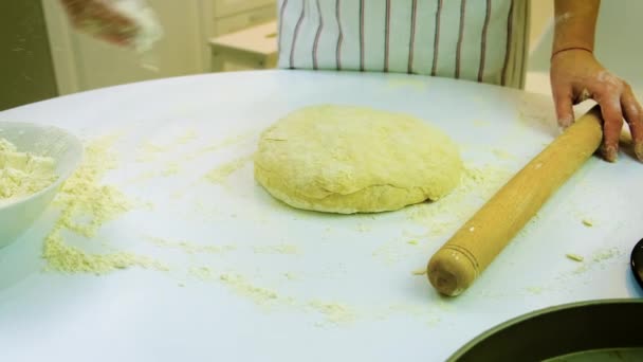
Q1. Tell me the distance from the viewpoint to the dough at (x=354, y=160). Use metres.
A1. roughly 1.082 metres

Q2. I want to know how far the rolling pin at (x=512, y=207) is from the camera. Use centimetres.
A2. roughly 99.0 centimetres

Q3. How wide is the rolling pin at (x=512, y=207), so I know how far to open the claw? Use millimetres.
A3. roughly 47 millimetres

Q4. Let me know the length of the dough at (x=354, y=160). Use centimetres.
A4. roughly 26.6 centimetres

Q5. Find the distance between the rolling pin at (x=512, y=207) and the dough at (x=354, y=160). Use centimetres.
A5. roughly 21.1 centimetres

